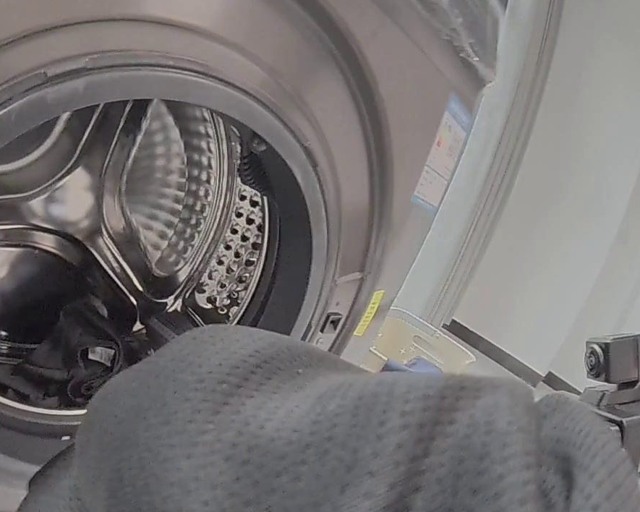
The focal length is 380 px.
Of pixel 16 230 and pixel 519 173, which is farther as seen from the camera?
pixel 519 173

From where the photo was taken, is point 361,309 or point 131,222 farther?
point 131,222

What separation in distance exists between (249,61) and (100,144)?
28.7cm

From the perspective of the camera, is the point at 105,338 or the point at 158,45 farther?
the point at 105,338

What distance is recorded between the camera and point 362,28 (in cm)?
23.6

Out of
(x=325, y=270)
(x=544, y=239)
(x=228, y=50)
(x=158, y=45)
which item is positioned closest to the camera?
(x=158, y=45)

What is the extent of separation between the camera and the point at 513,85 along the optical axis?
176.5 centimetres

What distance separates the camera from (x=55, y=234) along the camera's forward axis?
15.30 inches

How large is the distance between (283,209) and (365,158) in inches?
3.00

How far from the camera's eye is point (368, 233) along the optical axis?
34.3 centimetres

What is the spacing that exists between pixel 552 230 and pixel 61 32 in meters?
2.584

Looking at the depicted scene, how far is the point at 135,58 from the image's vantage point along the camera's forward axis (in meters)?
0.150

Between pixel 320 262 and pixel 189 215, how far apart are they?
0.329 m

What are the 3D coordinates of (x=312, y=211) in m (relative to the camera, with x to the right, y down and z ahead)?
(-0.005, -0.032, 0.276)

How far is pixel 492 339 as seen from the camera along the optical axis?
2.350 meters

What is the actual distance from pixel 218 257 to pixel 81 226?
0.226 metres

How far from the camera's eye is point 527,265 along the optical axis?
2.278 metres

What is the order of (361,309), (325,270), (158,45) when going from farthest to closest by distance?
(361,309) > (325,270) > (158,45)

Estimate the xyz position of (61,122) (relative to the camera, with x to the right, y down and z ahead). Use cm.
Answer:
(-28.3, -16.1, 34.7)

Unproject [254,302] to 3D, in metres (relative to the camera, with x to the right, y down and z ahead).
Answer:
(-0.063, 0.046, 0.366)

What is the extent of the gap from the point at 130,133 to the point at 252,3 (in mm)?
307

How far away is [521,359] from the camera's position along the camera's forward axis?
2.238 m

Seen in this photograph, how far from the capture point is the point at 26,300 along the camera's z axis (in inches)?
15.29
